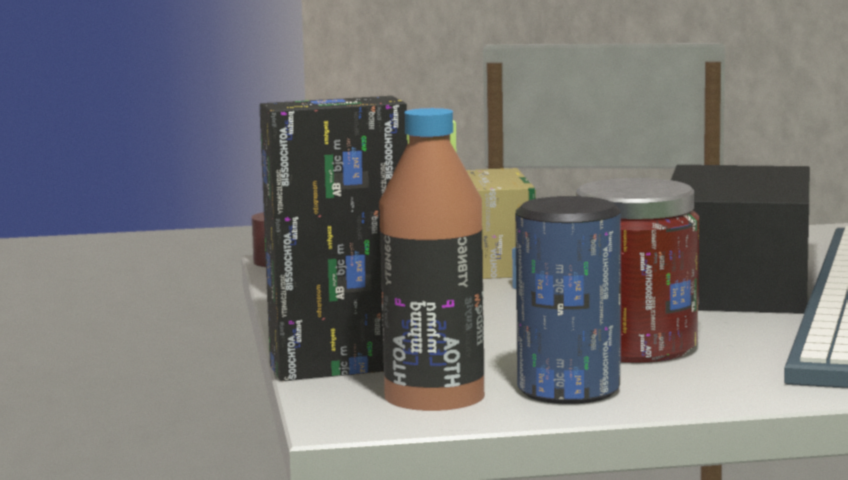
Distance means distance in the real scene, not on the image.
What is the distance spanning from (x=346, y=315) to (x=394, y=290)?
8.6 cm

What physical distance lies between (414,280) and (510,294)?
1.029ft

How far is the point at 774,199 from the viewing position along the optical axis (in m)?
1.378

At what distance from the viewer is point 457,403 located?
117.4 centimetres

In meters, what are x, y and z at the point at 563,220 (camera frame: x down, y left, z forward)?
(-0.012, -0.085, 1.150)

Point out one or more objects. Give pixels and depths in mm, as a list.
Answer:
- jar (655, 266): 1246 mm

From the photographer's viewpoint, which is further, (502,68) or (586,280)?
(502,68)

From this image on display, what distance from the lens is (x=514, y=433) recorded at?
3.697 feet

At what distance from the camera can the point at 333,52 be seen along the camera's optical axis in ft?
21.507

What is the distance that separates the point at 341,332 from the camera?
1244 millimetres

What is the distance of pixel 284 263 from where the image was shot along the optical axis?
122.4 centimetres

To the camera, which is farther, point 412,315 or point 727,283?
point 727,283

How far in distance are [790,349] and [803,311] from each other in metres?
0.097

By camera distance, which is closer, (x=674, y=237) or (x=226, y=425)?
(x=674, y=237)

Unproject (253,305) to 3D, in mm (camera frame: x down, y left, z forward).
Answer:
(51, 132, 1451)

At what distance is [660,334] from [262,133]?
0.297 metres

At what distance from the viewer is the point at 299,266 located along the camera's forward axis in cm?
122.7

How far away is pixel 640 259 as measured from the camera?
1.244 m
